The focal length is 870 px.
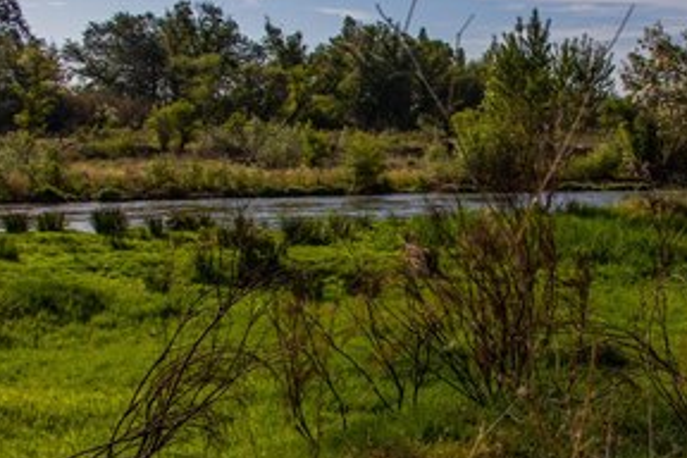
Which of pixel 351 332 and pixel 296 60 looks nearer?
pixel 351 332

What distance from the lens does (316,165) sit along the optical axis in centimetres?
4880

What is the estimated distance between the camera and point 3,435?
7.74 meters

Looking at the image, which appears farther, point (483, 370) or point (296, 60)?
point (296, 60)

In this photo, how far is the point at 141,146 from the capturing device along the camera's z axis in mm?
57556

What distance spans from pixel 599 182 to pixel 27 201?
2507 cm

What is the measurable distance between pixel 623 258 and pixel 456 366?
9121mm

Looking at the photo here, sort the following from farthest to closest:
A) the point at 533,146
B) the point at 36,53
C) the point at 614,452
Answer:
the point at 36,53, the point at 614,452, the point at 533,146

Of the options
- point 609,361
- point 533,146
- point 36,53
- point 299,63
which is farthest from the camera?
point 299,63

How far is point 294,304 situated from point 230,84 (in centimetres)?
6827

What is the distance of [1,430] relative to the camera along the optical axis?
7856mm

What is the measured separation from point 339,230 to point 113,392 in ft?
37.6

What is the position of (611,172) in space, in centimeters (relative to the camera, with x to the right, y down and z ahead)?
(1275, -270, 4045)

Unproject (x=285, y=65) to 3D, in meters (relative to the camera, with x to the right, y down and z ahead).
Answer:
(-4.88, -14.38, 81.17)

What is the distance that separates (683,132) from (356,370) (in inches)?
257

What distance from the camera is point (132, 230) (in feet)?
67.2

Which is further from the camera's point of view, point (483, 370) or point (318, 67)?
point (318, 67)

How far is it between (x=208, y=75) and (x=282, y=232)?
55.7 meters

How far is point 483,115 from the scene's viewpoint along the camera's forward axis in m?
28.5

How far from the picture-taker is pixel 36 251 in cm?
1745

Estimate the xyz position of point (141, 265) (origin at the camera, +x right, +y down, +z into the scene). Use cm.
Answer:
(-356, 71, 1631)

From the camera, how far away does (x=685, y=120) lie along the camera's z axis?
1253 cm

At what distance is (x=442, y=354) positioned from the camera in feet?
28.0
